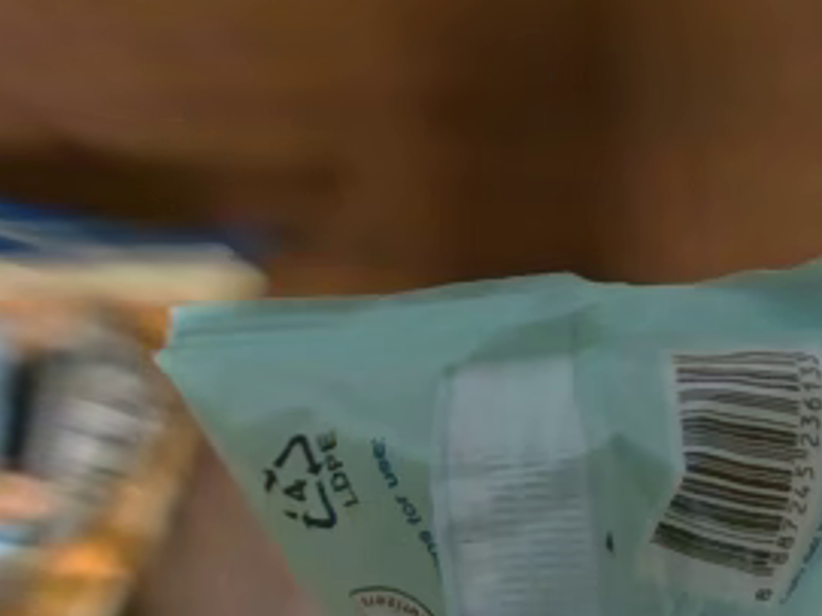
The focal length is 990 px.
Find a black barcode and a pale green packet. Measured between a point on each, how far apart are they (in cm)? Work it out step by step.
Black barcode: at (750, 402), depth ≈ 9.7 cm
Pale green packet: at (568, 468), depth ≈ 9.1 cm
Offset across the image ≈ 1.9 cm
Depth offset = 9.7 - 9.1 = 0.6 cm
Distance = √(offset across the image² + depth offset²) = √(1.9² + 0.6²) = 2.0 cm
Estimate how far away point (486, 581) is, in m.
0.084
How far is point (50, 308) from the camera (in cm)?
15.0
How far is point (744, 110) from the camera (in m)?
0.203
